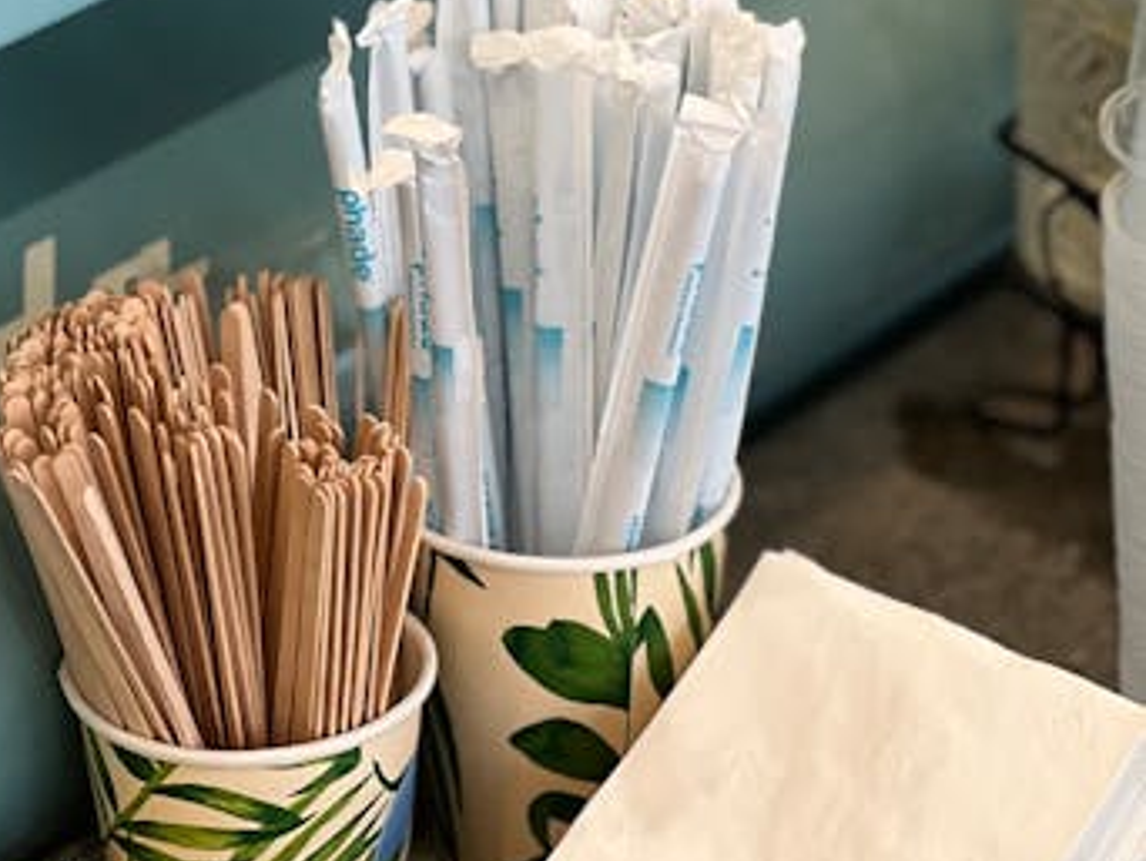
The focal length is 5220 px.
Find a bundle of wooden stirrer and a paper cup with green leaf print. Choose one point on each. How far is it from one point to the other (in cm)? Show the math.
Bundle of wooden stirrer: at (209, 514), depth: about 130.6 cm
Paper cup with green leaf print: at (547, 688), depth: about 139.7 cm
Difference in the image plane: about 10.6 cm
Depth difference = 139.7 - 130.6 = 9.1 cm
Straight-line distance = sqrt(difference in the image plane^2 + depth difference^2) = sqrt(10.6^2 + 9.1^2) = 14.0 cm
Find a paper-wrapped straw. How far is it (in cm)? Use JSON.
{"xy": [474, 128], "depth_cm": 137.6}
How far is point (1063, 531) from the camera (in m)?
1.604
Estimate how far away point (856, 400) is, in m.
1.691
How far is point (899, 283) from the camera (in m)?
1.738
